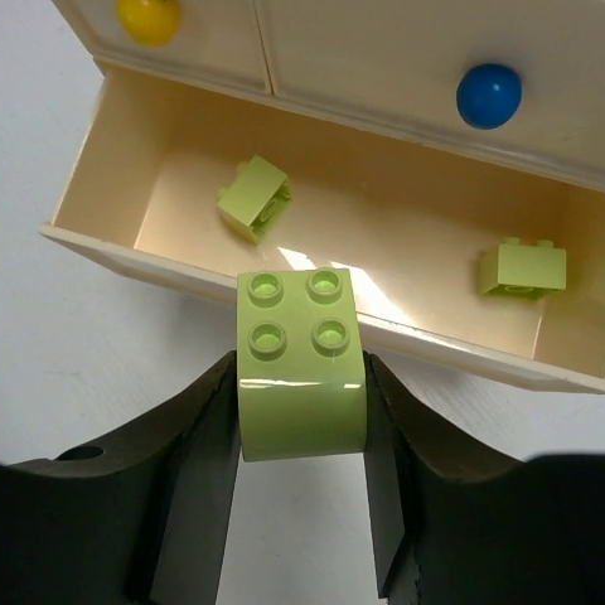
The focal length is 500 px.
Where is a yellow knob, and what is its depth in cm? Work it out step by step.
Position in the image: (150, 22)
Opposite edges: (121, 23), (178, 23)
Apparent size = 178 − 121 = 57 px
Physical size ≈ 1.7 cm
Depth = focal length × physical size ÷ apparent size = 500 × 1.7 ÷ 57 = 14.9 cm
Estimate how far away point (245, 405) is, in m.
0.118
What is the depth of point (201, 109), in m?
0.271
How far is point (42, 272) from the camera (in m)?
0.347
